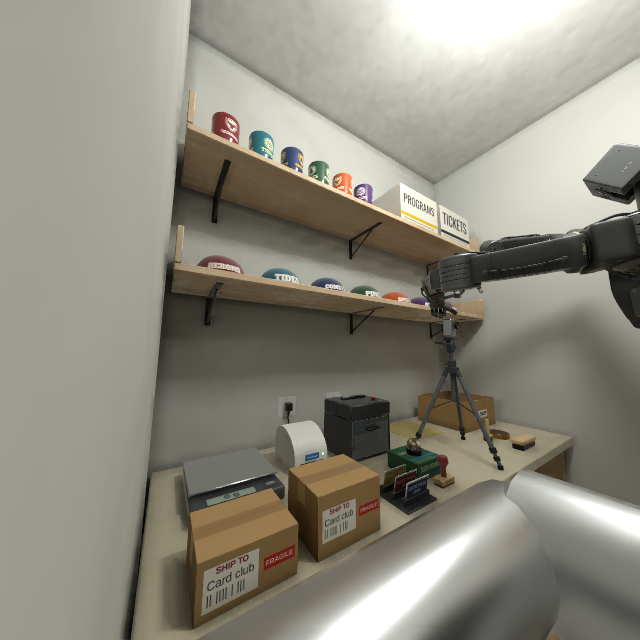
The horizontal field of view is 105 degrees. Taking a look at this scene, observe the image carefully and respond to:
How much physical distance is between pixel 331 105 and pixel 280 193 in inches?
28.86

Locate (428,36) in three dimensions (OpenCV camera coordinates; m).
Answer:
(0.437, -1.141, 0.974)

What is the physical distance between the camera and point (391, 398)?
1353mm

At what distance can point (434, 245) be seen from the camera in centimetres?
136.5

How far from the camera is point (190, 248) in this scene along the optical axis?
886mm

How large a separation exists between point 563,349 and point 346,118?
1619 millimetres

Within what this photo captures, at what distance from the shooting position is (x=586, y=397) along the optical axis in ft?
3.578

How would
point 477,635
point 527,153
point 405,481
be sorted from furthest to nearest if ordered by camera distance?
point 527,153 → point 405,481 → point 477,635

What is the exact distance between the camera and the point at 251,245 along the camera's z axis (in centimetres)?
101.2

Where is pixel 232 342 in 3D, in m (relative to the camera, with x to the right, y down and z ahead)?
(-0.336, 0.087, 0.930)

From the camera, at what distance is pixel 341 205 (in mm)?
999

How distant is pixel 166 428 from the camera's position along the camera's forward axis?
791 mm

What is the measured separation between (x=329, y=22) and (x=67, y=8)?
1.409 m

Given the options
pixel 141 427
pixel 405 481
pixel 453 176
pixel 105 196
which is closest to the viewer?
pixel 105 196

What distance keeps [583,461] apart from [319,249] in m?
1.543

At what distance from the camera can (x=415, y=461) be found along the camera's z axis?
2.407 ft

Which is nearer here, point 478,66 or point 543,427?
point 478,66

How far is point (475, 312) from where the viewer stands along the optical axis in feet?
4.857

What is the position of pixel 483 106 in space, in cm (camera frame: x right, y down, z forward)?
(84.4, -110.2, 124.8)

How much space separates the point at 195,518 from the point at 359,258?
122.3 cm

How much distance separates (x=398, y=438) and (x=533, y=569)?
1201mm

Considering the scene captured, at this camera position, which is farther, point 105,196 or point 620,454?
point 620,454

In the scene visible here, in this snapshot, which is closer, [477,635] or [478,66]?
[477,635]
